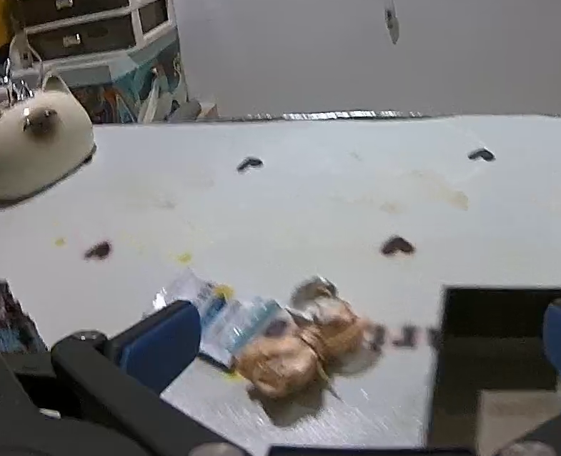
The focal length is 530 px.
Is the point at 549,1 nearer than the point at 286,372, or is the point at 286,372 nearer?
the point at 286,372

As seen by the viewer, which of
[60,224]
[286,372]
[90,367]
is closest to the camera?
[90,367]

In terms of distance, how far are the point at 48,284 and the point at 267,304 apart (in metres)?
0.231

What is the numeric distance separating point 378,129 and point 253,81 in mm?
775

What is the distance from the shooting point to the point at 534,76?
1101 millimetres

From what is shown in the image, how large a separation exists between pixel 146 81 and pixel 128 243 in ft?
2.558

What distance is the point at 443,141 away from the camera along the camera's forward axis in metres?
0.570

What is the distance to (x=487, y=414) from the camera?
295 mm

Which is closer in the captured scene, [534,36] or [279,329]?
[279,329]

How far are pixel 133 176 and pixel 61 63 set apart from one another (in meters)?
0.694

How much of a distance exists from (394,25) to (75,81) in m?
0.745

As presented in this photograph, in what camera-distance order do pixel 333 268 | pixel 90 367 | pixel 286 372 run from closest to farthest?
pixel 90 367, pixel 286 372, pixel 333 268

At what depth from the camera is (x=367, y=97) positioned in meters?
1.260

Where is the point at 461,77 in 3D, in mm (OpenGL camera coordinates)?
(420, 352, -1160)

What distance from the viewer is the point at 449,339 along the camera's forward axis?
0.324 meters

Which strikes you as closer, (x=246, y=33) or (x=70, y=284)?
(x=70, y=284)

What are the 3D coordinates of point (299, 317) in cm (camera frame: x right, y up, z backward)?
(1.2, -6.1, -35.9)

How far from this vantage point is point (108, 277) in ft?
1.581

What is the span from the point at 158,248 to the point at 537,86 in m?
1.002

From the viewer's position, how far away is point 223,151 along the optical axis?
2.110 feet

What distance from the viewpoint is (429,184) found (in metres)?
0.512

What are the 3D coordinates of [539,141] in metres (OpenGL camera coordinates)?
(0.286, 0.094, -0.535)

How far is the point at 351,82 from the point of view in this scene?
1.251 m
